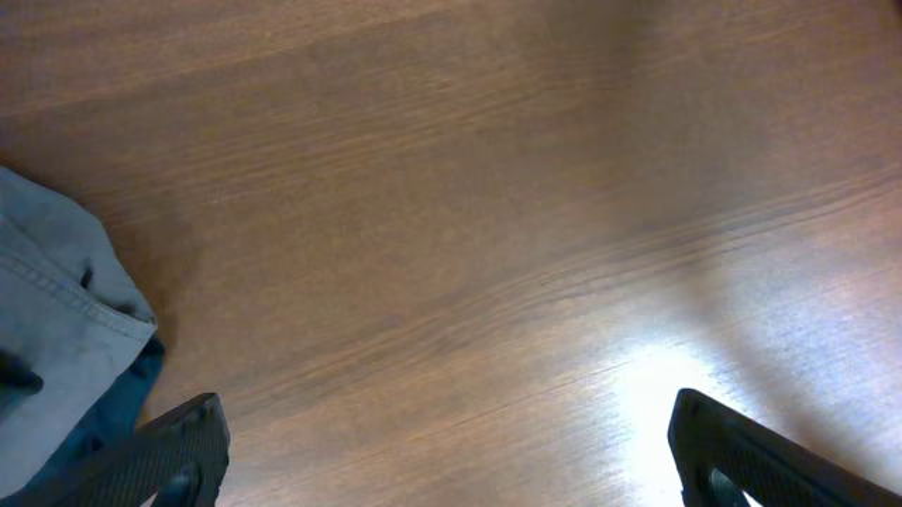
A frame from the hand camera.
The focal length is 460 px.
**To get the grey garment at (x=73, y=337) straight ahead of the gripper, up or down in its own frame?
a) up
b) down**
b

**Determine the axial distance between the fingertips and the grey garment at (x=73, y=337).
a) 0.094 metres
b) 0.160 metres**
b

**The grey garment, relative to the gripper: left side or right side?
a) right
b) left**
b

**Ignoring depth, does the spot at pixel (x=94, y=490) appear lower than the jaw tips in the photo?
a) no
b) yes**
b

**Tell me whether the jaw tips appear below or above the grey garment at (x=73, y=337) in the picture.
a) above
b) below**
b

